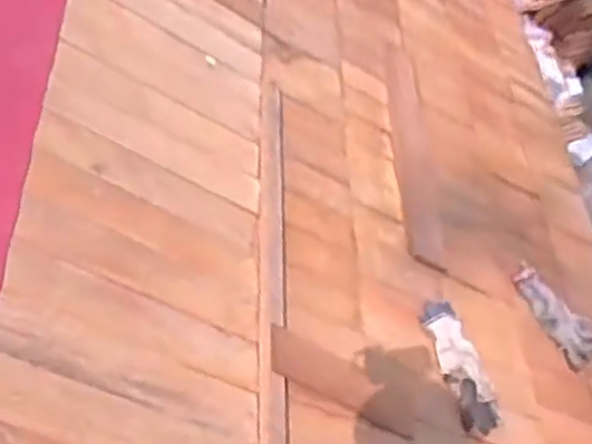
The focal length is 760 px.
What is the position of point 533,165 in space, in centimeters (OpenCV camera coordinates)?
(50.2, -11.8, 191.8)

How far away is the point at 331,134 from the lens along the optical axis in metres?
1.508

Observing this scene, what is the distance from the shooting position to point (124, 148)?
1106mm

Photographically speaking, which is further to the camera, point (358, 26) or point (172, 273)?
point (358, 26)

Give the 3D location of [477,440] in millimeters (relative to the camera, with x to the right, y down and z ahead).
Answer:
(274, 346, 1288)

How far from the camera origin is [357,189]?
146.4 centimetres

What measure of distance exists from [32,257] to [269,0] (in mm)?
881

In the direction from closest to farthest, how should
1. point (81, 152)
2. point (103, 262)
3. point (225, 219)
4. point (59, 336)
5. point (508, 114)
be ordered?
1. point (59, 336)
2. point (103, 262)
3. point (81, 152)
4. point (225, 219)
5. point (508, 114)

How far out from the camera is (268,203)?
4.077 feet

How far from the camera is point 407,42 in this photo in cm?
186.3

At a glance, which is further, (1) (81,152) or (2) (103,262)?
(1) (81,152)

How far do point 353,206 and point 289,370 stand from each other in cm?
43.1

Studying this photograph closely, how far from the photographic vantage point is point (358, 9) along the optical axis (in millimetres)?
1794

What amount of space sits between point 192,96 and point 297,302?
37.6 cm

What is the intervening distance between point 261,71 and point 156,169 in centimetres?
38.1

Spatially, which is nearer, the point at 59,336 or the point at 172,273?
the point at 59,336

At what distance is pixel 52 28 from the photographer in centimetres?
112.1

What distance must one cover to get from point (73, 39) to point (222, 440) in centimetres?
63.3

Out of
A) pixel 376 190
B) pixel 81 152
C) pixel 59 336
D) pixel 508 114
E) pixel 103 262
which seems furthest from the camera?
pixel 508 114

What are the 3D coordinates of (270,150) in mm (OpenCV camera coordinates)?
(-49, -119, 1316)

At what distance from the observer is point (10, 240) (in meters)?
0.871

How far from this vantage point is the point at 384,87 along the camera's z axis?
1.686 meters

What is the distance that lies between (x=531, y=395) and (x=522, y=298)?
0.204 m
